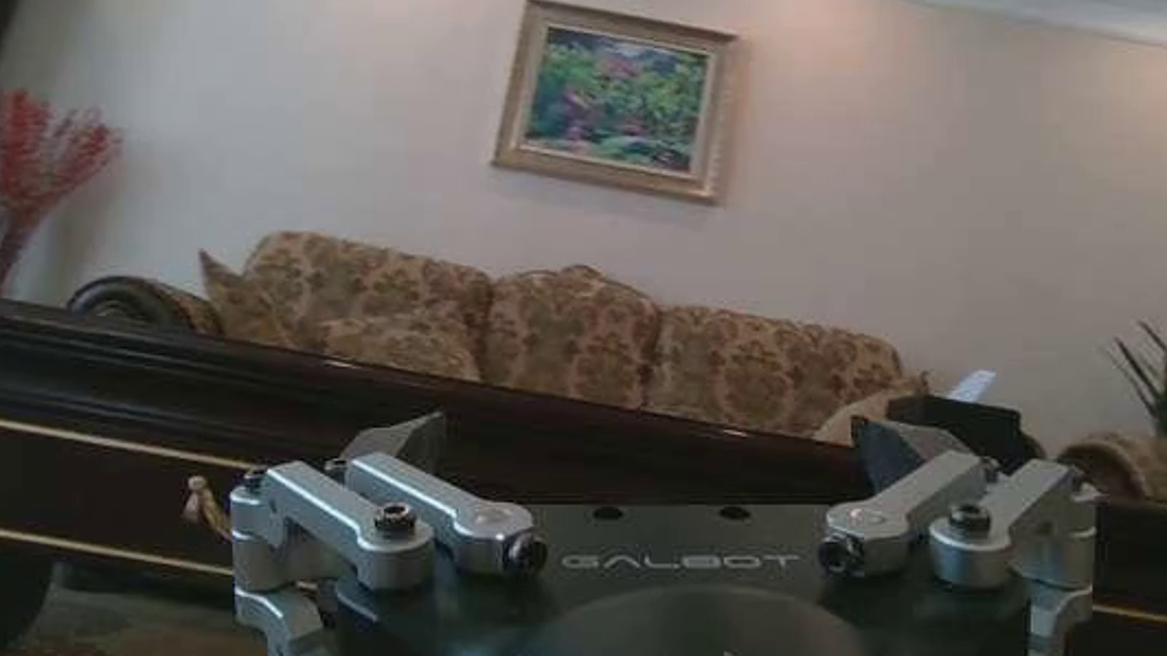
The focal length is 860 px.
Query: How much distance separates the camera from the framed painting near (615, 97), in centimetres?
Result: 320.3 cm
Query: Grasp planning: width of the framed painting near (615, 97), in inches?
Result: 31.7 in
